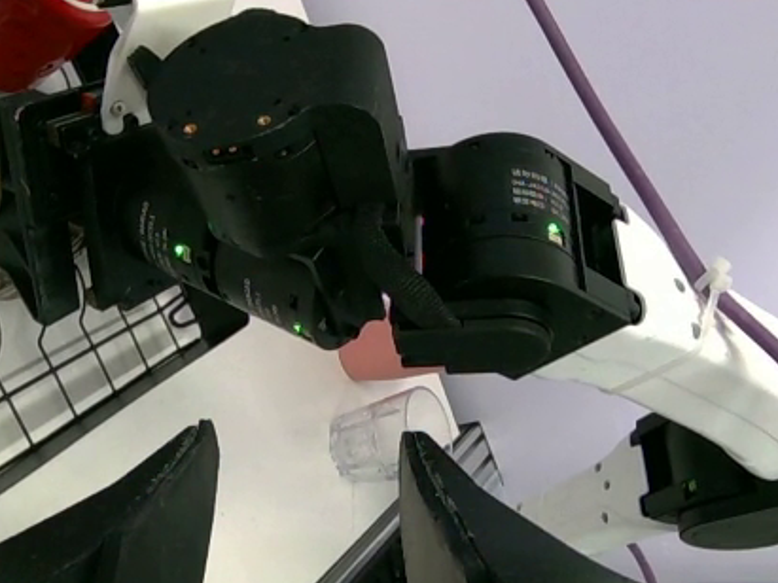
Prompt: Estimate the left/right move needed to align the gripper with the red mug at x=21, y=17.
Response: left: 6.8 inches

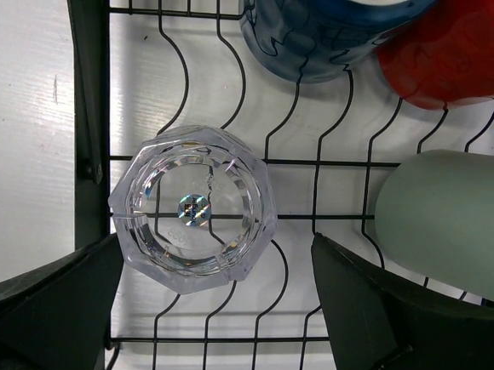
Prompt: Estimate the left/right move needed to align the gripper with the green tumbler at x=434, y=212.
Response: right: 4.6 inches

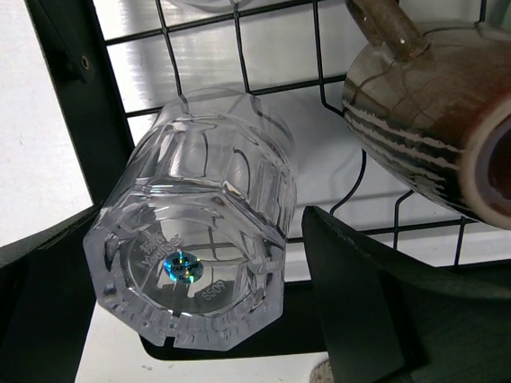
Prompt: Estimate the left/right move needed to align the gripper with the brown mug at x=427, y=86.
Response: right: 2.7 inches

